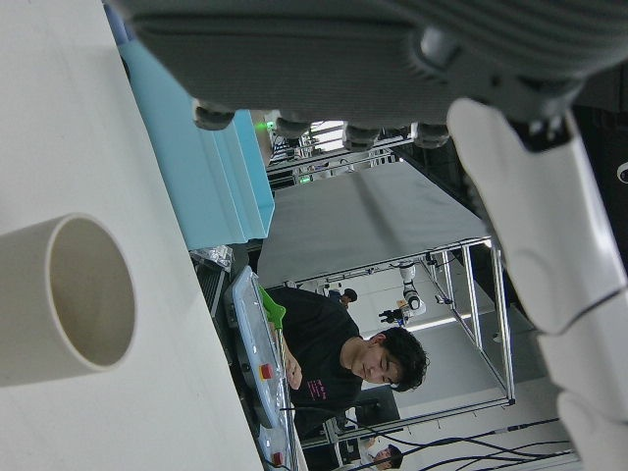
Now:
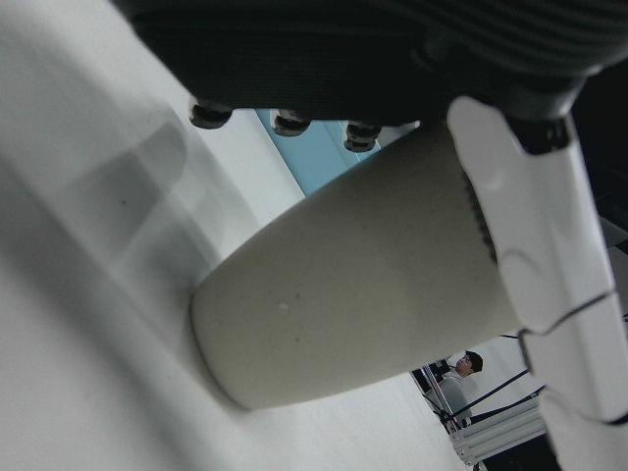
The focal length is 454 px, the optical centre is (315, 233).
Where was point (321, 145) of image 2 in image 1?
[211, 208]
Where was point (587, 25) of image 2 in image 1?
on the gripper
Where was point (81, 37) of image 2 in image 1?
out of view
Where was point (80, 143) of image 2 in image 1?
out of view
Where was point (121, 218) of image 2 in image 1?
out of view
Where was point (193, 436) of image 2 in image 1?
out of view
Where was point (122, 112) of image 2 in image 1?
out of view
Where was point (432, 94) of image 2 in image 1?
on the gripper
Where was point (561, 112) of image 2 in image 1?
on the gripper
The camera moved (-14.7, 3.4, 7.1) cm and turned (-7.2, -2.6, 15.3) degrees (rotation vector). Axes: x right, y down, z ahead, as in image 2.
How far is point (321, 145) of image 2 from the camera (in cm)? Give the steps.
Match in image 1: (211, 208)
Lens distortion: small
Without the rotation = (211, 208) rotated by (7.2, 2.6, -15.3) degrees = (221, 177)
Shift in x = 221 - 321 = -100 px
Pixels from centre = 221 - 315 = -94 px
Depth = (focal length * move right - pixels from centre * move ahead) / shift = (454 * (-14.7) - (-94) * 7.1) / (-100) = (-6673.8 - (-667.4)) / (-100) = -6006.4 / (-100) = 60.1 cm
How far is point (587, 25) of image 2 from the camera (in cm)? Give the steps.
Match in image 1: it moves with the camera, so can't triangulate
Estimated depth ≈ 5.7 cm
